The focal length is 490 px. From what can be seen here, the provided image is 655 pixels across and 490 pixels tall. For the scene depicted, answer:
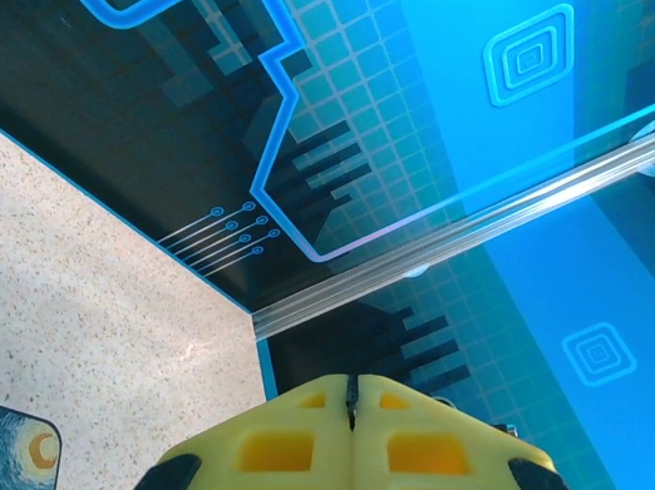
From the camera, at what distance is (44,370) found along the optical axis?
40.5cm

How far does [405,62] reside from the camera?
55.5 centimetres

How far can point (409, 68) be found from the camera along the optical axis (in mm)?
562

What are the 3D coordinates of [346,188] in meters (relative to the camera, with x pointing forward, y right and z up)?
(0.696, 0.028, 0.081)

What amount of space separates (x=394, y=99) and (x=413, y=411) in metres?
0.56

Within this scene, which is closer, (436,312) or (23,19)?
(23,19)

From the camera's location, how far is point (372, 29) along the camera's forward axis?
1.678 ft

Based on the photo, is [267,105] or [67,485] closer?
[67,485]

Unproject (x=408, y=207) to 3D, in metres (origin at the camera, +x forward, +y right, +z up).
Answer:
(0.763, 0.128, 0.059)

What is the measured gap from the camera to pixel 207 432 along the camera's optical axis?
0.07 meters

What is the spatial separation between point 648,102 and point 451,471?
0.83 metres

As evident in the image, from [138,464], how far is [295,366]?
0.41 meters

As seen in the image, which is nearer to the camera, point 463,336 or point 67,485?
point 67,485

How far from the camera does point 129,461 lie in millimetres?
450

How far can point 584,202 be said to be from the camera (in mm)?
776

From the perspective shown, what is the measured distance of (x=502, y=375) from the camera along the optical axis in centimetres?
70.7

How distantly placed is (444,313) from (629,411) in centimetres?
28.0
